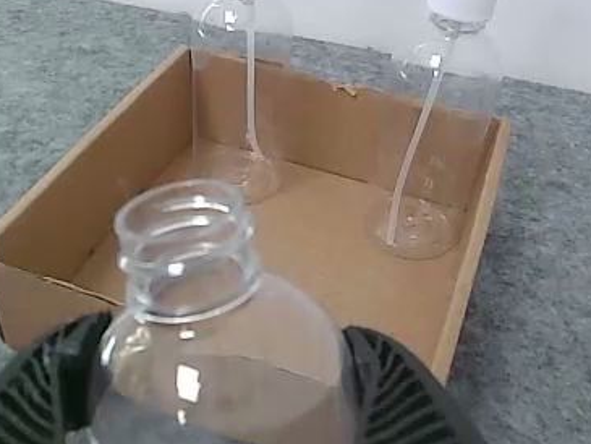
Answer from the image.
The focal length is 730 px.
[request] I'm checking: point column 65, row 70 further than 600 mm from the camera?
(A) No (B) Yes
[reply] A
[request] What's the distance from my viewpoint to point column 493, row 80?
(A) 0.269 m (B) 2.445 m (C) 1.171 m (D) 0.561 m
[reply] A
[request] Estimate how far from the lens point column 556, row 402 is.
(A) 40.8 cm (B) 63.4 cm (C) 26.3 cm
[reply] C
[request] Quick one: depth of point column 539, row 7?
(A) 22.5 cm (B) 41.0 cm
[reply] B
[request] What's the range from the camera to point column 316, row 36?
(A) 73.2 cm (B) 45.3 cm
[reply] B
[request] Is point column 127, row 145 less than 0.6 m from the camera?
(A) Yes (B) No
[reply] A
